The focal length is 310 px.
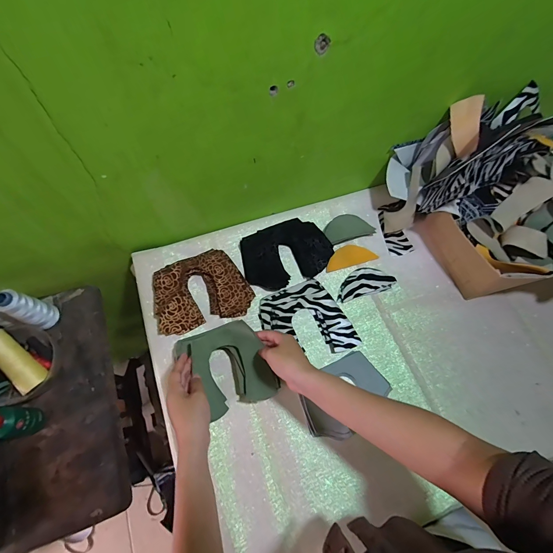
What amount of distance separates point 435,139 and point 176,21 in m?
0.49

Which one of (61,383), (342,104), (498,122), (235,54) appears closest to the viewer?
(235,54)

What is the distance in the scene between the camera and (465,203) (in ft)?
1.89

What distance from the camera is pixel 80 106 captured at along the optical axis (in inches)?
14.10

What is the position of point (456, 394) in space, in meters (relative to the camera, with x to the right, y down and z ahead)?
(0.320, 0.209, 0.556)

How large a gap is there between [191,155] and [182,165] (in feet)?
0.08

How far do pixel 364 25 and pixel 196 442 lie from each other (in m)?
0.56

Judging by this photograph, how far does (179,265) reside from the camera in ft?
1.95

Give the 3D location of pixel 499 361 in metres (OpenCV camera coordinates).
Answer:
(0.408, 0.156, 0.573)

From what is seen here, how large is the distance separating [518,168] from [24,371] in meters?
0.92

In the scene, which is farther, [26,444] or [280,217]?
[280,217]

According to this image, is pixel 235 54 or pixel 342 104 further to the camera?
pixel 342 104

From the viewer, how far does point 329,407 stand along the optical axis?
1.379 ft

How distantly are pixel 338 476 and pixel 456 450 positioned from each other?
227 mm

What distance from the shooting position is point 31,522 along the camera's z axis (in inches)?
18.29

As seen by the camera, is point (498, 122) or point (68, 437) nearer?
point (68, 437)

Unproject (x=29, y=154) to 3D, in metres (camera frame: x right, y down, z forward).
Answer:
(-0.306, -0.151, 0.389)

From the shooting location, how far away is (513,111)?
574 millimetres

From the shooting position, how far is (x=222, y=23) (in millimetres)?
331

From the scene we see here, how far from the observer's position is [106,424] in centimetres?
52.0

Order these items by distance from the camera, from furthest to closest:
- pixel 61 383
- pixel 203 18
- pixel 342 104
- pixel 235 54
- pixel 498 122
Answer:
pixel 498 122 → pixel 61 383 → pixel 342 104 → pixel 235 54 → pixel 203 18

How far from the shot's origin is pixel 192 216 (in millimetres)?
593

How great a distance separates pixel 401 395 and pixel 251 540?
1.060ft
